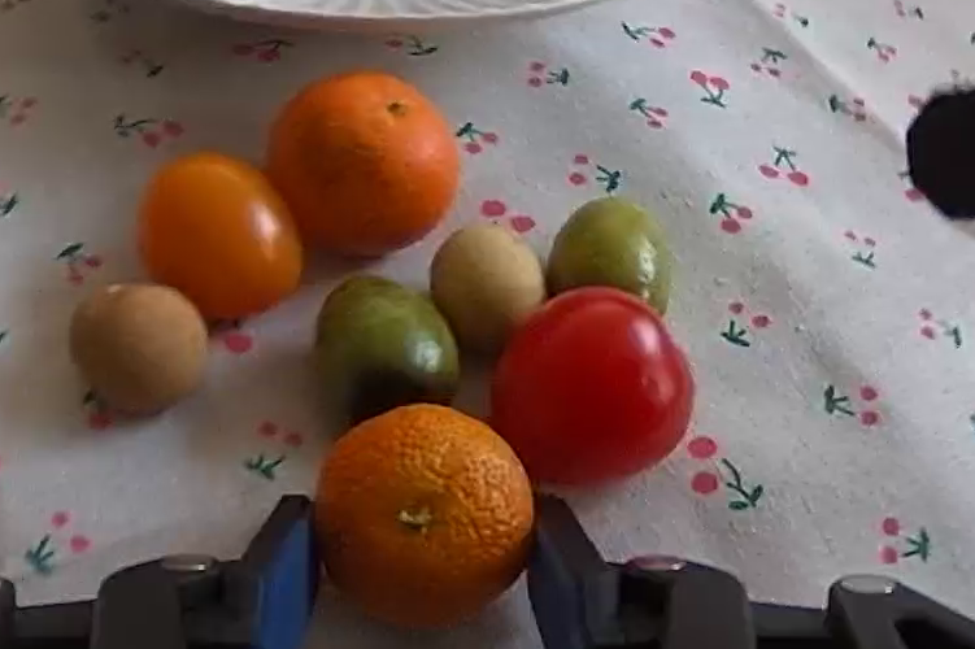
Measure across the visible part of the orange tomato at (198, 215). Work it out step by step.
Physical size ≈ 3.8 cm
Endpoints: (164, 164), (263, 312)
Size in pixels = √((263 − 164)² + (312 − 164)²) = 178 px
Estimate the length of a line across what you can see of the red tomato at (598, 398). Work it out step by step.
Physical size ≈ 3.6 cm
Endpoints: (534, 313), (650, 467)
Size in pixels = √((650 − 534)² + (467 − 313)²) = 193 px
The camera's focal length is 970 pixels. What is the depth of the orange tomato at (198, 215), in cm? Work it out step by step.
Depth = focal length × physical size / size in pixels = 970 × 3.8 / 178 = 20.7 cm
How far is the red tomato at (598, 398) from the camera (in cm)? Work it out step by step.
Depth = focal length × physical size / size in pixels = 970 × 3.6 / 193 = 18.1 cm
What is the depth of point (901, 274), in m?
0.230
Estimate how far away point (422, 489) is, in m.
0.139
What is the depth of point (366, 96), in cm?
20.7
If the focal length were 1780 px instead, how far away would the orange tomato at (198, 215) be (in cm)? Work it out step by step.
Depth = focal length × physical size / size in pixels = 1780 × 3.8 / 178 = 38.0 cm
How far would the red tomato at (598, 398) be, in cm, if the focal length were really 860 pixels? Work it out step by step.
Depth = focal length × physical size / size in pixels = 860 × 3.6 / 193 = 16.0 cm
